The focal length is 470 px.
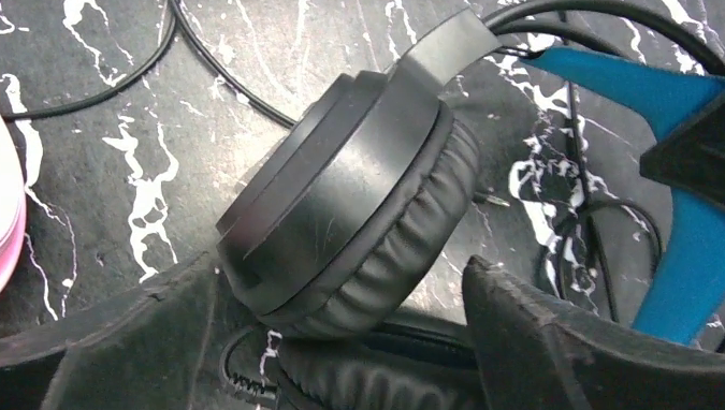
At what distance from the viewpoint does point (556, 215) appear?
0.834 feet

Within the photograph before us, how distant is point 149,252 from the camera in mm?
201

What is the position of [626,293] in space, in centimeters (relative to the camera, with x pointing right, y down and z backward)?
(14.7, 4.9, -26.2)

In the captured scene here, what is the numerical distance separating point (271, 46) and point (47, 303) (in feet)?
0.49

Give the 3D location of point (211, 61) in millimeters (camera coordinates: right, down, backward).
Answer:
(-69, -65, -209)

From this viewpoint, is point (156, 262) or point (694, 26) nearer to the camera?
point (156, 262)

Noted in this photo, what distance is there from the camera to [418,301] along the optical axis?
0.757 ft

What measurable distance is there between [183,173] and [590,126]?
21.8 centimetres

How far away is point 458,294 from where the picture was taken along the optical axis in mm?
237

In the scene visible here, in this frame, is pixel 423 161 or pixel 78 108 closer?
pixel 423 161

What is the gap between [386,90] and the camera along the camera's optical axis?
139 mm

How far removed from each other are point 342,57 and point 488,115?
83mm

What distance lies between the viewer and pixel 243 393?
0.20m

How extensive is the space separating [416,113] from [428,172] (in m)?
0.02

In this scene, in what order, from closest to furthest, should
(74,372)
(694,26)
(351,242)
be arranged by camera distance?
(74,372), (351,242), (694,26)

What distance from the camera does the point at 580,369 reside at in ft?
0.26

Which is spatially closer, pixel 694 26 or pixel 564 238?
pixel 564 238

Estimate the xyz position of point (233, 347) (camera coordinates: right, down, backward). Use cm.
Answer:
(-5.8, 6.4, -20.7)

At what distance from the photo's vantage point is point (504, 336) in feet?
0.37

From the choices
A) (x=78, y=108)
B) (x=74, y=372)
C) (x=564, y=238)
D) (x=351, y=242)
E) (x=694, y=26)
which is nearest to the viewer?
(x=74, y=372)

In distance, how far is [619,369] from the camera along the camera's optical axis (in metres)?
0.07

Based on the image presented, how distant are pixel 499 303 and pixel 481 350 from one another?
0.074 ft

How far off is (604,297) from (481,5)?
0.17 m
